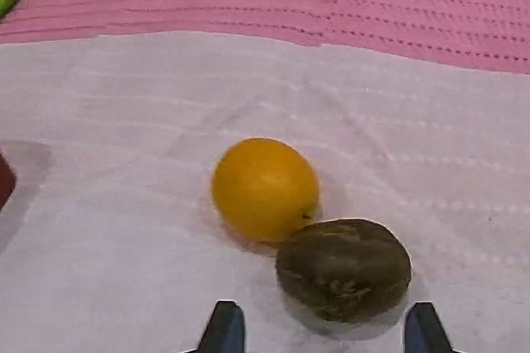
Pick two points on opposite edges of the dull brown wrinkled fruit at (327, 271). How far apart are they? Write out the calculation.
Physical span ≈ 4.0 cm
Edges: (276, 271), (411, 271)
Apparent span = 411 − 276 = 135 px
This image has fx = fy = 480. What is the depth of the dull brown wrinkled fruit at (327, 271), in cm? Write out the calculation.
Depth = focal length × physical span / apparent span = 480 × 4.0 / 135 = 14.2 cm
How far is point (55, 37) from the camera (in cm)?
29.7
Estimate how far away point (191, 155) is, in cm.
20.7
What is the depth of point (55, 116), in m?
0.235
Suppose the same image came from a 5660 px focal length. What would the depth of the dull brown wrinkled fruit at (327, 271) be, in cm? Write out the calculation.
Depth = focal length × physical span / apparent span = 5660 × 4.0 / 135 = 167.7 cm
